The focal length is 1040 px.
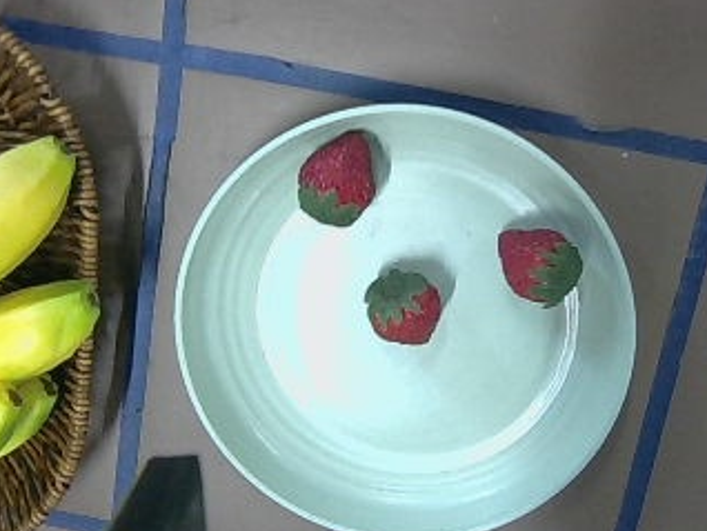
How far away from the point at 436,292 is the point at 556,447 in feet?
0.293

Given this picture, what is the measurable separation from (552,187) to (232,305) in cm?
14.9

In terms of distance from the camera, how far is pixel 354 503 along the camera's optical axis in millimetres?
479

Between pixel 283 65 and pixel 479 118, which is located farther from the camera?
pixel 283 65

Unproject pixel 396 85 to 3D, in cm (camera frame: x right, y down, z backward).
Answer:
(1.8, -7.6, -43.6)

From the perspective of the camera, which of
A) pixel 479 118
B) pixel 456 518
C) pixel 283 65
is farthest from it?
pixel 456 518

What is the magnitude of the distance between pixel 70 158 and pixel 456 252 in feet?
0.534

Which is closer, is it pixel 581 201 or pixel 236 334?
pixel 581 201

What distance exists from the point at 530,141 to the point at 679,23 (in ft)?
0.254

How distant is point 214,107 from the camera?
451 mm

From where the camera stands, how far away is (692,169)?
42.7cm

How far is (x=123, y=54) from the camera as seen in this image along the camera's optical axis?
45.0cm

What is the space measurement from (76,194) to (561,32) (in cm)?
20.9

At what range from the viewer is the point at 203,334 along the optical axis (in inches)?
18.22

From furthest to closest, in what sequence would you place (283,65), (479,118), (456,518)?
(456,518)
(283,65)
(479,118)

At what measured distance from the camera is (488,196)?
437 millimetres

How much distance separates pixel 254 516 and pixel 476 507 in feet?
0.365

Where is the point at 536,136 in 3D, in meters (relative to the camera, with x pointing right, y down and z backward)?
(0.077, -0.054, -0.433)

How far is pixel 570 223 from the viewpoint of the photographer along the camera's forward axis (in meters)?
0.429

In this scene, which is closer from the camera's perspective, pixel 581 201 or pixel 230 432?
pixel 581 201

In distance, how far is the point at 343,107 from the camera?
17.41 inches

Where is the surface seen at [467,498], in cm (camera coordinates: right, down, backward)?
(5.2, 10.5, -47.0)

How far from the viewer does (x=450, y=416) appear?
469 mm
